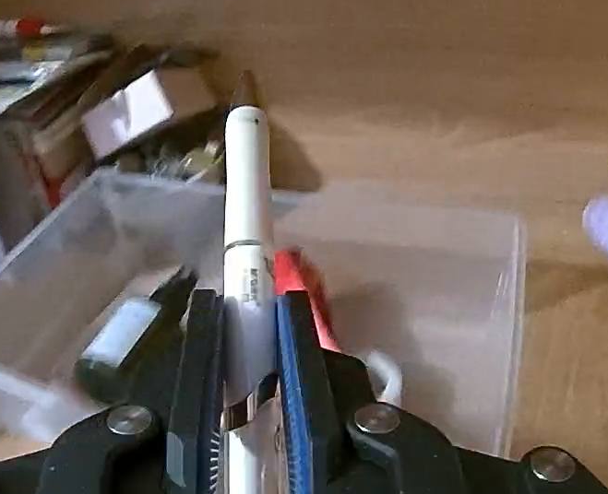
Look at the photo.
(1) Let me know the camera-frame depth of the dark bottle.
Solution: I'd say 272 mm.
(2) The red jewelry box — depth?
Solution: I can't find the red jewelry box in this picture.
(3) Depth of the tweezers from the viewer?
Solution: No tweezers in view, so I can't say.
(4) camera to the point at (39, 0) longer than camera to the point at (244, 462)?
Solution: yep
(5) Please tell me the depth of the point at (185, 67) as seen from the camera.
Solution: 388 mm, roughly.
